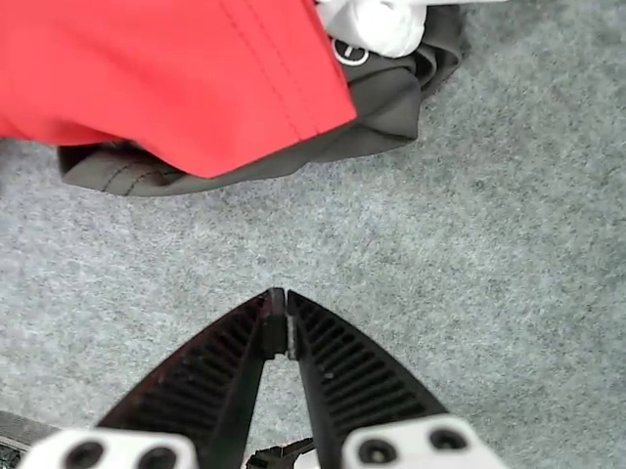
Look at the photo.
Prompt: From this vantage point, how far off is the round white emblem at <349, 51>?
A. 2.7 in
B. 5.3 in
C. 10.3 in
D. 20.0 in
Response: B

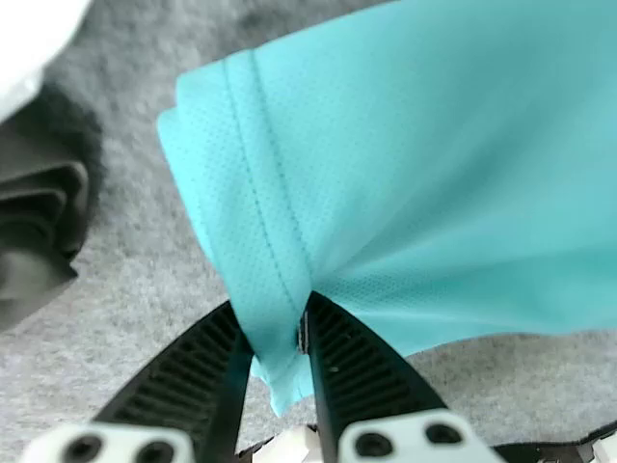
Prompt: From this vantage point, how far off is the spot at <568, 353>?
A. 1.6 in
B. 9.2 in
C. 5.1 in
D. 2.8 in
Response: B

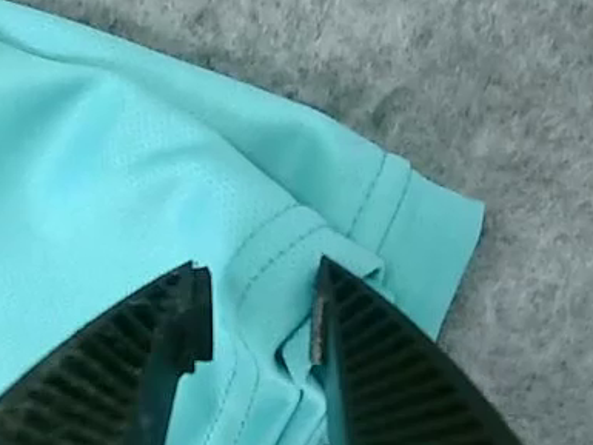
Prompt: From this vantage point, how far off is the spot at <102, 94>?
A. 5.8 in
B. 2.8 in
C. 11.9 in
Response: A

